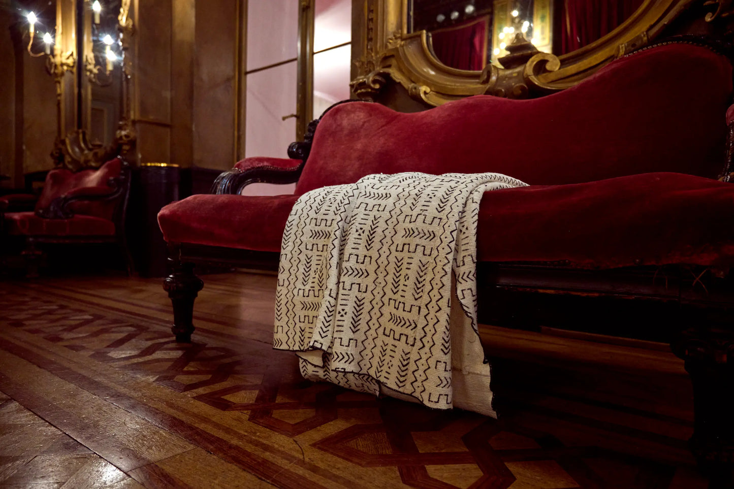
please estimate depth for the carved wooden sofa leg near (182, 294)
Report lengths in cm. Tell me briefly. Depth: 161 cm.
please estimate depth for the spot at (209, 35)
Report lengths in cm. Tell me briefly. Depth: 355 cm.
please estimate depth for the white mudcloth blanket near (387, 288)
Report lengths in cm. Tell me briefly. Depth: 115 cm.
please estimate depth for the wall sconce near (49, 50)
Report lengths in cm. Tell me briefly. Depth: 439 cm.
